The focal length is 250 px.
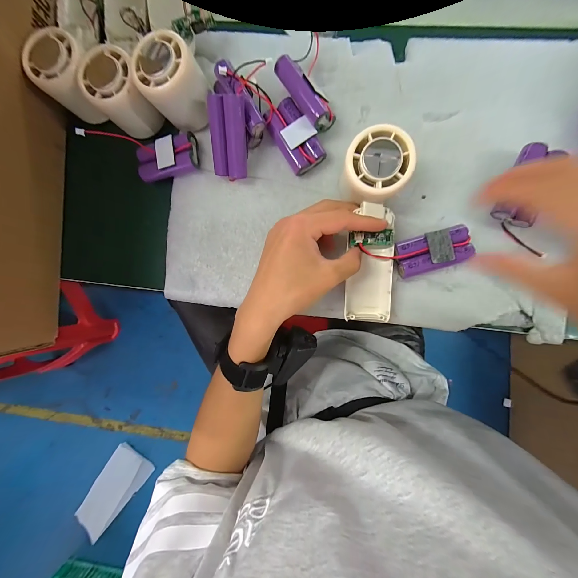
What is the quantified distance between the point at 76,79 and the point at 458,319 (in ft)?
1.400

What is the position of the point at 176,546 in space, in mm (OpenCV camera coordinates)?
(-92, 212, 203)

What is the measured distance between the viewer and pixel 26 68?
0.228 m

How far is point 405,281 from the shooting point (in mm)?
248

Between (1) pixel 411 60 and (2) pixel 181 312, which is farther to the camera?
(2) pixel 181 312

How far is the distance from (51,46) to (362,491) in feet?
1.605

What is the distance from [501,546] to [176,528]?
0.239 meters

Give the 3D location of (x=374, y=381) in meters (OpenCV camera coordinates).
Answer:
(0.122, 0.131, 0.350)

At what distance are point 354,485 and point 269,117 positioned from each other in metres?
0.350

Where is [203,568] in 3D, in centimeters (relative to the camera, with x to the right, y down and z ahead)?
(-6.5, 21.1, 18.6)

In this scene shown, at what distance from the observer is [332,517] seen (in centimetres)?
18.8

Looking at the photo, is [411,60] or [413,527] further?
[411,60]

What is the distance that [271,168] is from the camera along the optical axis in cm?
25.9

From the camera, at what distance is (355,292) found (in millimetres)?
251

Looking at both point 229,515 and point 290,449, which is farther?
point 290,449

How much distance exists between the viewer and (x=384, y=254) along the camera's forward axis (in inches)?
9.39

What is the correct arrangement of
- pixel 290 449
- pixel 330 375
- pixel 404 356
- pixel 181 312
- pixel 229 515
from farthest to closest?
pixel 181 312 → pixel 404 356 → pixel 330 375 → pixel 290 449 → pixel 229 515

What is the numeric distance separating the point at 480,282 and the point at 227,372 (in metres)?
0.256

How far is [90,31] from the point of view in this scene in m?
0.256

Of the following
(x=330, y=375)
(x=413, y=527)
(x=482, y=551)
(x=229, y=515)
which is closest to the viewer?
(x=482, y=551)

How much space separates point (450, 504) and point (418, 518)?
0.104ft

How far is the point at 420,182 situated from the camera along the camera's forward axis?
24.7cm

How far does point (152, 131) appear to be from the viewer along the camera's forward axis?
10.49 inches
